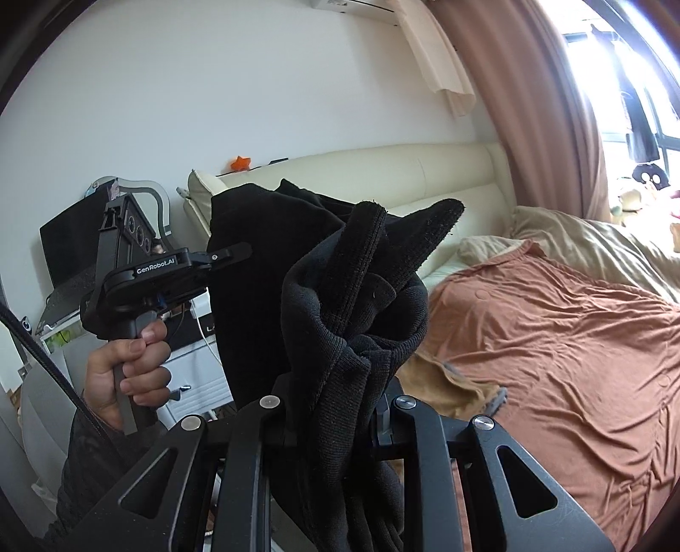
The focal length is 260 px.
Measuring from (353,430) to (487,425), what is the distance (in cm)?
4.3

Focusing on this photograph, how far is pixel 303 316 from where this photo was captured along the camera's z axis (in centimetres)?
7.4

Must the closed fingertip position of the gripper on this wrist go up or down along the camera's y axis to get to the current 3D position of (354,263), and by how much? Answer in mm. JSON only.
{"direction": "up", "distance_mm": 44}

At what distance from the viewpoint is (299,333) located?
74 millimetres

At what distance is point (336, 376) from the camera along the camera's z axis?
0.073 meters

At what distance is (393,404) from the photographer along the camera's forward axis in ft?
0.271

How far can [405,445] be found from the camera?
0.070 m

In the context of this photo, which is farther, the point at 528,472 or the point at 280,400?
the point at 280,400

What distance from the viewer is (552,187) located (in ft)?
3.451

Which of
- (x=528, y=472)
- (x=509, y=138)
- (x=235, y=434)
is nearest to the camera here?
(x=528, y=472)

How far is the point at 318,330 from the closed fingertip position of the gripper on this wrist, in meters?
0.063

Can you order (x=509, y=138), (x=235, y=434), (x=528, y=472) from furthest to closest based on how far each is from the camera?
(x=509, y=138)
(x=235, y=434)
(x=528, y=472)

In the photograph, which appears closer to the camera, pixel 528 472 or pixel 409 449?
pixel 528 472

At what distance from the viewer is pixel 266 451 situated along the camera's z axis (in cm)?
6.9

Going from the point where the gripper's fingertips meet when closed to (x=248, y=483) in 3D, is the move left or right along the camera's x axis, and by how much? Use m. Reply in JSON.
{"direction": "left", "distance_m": 0.022}

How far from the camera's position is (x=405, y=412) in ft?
0.254

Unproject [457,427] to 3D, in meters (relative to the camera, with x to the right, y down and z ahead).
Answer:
(0.039, 0.044, 0.072)

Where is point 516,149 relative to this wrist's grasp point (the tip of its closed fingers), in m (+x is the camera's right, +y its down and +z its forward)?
(1.048, -0.858, 1.018)

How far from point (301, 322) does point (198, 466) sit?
0.175ft

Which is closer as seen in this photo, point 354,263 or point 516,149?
point 354,263

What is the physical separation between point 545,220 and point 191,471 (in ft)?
4.537

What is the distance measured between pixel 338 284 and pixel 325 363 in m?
0.023

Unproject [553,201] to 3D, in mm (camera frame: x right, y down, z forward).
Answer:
(1225, -496, 1080)

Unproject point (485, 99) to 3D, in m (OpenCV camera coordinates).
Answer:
(0.905, -1.163, 1.130)

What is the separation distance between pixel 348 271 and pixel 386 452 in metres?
0.057

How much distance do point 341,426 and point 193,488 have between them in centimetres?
4.8

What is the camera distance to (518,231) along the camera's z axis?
1030mm
